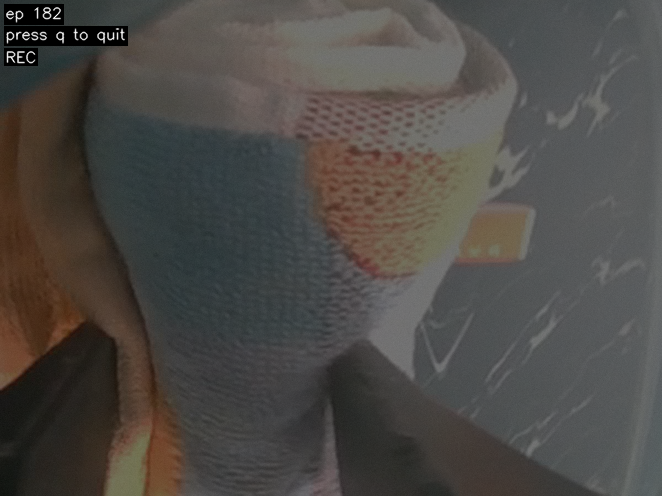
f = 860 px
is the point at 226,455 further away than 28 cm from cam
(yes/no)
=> No.
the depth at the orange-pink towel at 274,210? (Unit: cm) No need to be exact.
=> Approx. 12 cm.
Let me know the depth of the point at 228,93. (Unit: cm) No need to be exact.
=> Approx. 12 cm.
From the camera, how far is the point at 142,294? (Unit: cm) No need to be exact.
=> Approx. 13 cm.
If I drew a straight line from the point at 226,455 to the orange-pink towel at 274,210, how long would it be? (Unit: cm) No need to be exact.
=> Approx. 5 cm.
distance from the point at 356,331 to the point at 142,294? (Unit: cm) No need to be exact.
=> Approx. 3 cm.
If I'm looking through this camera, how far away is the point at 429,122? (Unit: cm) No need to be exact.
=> Approx. 12 cm.
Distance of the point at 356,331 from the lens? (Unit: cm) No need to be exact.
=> Approx. 14 cm.
